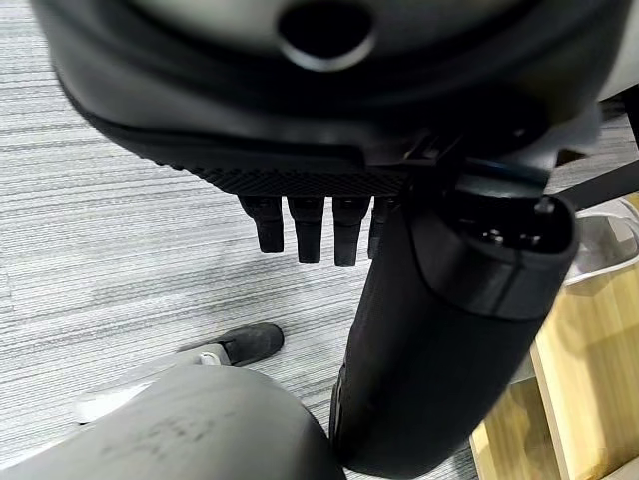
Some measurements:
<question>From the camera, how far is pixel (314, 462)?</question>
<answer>0.075 metres.</answer>
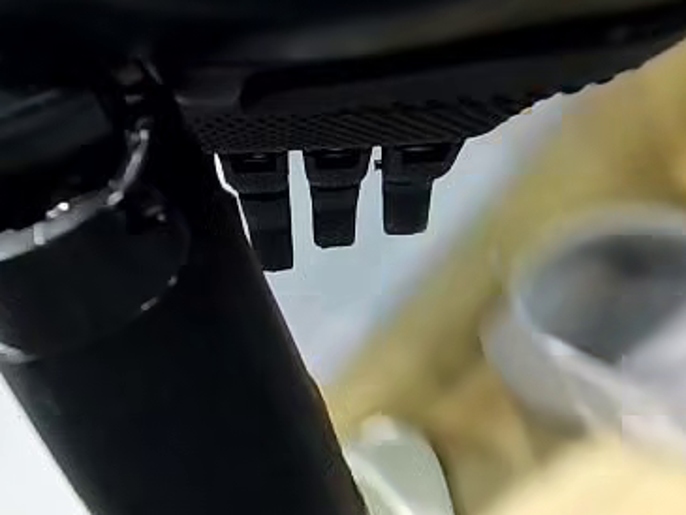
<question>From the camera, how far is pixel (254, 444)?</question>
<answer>0.066 metres.</answer>
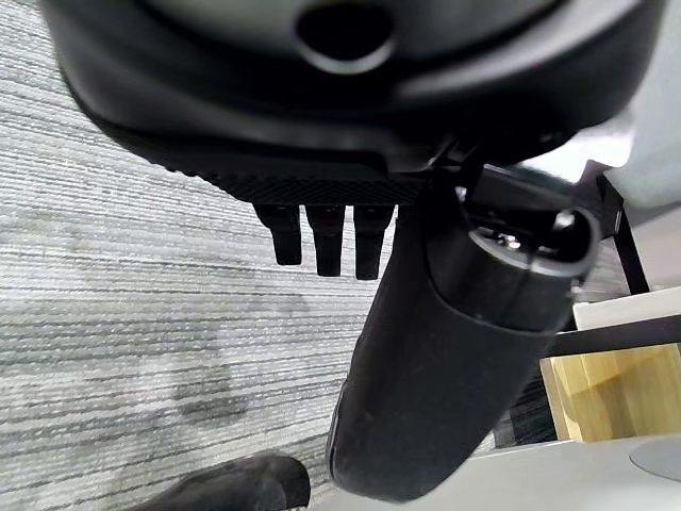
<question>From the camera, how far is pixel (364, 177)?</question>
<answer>0.064 metres.</answer>
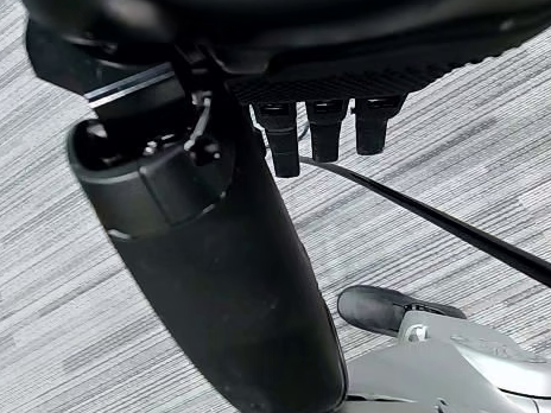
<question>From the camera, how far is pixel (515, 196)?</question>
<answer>0.586 metres.</answer>
